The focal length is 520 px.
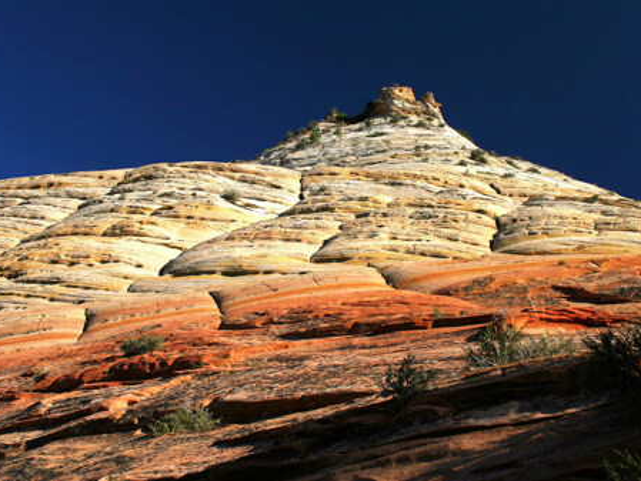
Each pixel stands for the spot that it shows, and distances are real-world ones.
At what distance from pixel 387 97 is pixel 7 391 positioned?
2585 inches

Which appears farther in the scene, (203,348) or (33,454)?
(203,348)

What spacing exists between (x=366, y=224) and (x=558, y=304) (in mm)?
13865

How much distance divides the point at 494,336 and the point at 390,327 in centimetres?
416

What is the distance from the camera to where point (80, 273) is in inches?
845

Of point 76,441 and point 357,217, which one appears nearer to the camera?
point 76,441

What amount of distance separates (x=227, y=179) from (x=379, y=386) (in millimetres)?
30277

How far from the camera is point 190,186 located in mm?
33828

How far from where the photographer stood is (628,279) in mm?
13771

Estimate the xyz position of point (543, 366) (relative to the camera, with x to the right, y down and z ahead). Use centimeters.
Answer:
(256, 144, 591)

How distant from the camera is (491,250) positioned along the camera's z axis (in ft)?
75.7

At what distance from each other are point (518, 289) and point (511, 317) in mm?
5936

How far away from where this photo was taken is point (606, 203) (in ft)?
101

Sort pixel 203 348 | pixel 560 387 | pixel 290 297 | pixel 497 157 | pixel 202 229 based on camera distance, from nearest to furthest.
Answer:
1. pixel 560 387
2. pixel 203 348
3. pixel 290 297
4. pixel 202 229
5. pixel 497 157

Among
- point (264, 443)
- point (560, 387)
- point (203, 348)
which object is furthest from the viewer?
point (203, 348)

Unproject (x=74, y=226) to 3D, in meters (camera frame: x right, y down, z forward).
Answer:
(-12.39, -0.72, 26.97)

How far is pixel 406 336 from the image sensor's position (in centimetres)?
1136

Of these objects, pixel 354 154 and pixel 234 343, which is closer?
pixel 234 343

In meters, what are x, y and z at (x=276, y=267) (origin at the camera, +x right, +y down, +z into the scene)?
(-1.78, 1.10, 21.26)

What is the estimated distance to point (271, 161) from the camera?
57068 mm

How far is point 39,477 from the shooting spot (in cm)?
716

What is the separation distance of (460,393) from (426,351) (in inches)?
135

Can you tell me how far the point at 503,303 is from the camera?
1431cm
